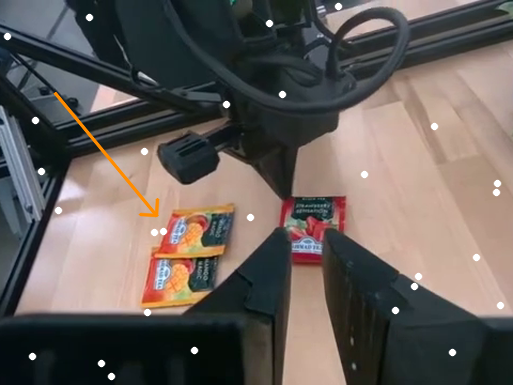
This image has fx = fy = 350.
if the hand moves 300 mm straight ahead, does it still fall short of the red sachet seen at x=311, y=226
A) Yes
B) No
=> B
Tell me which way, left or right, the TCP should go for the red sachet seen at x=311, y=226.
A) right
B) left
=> A
